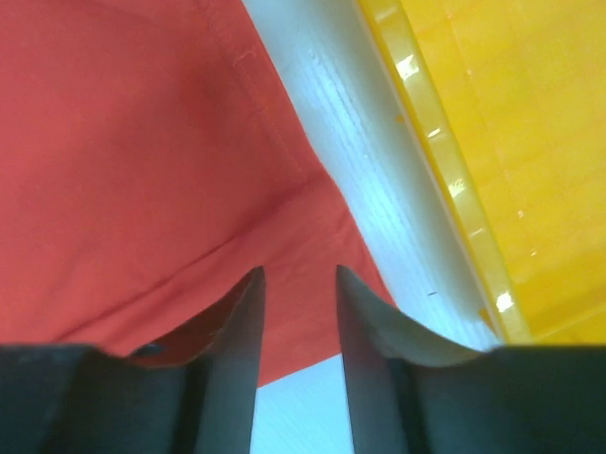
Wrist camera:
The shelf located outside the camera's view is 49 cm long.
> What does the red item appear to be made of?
Woven or knitted fabric
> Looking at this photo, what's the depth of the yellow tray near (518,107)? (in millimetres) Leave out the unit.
190
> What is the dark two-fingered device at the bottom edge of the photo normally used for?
It is normally used for grasping and holding objects.
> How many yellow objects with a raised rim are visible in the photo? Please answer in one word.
One
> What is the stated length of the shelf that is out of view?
The stated length of the shelf is 49 cm.
